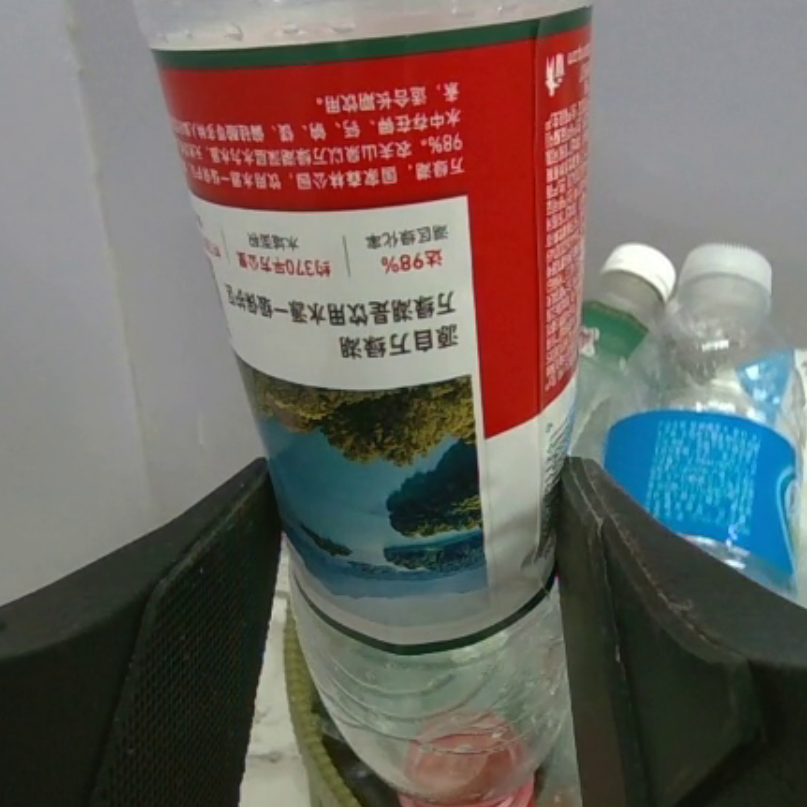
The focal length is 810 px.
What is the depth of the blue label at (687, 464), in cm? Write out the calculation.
True size ~ 5.7 cm
Endpoints: (610, 433), (792, 508)
Apparent size = sqrt((792 - 610)**2 + (508 - 433)**2) = 197 px
Depth = focal length * true size / apparent size = 810 * 5.7 / 197 = 23.4 cm
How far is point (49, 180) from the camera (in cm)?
37.2
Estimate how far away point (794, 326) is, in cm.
41.5
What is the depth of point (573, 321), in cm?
12.0
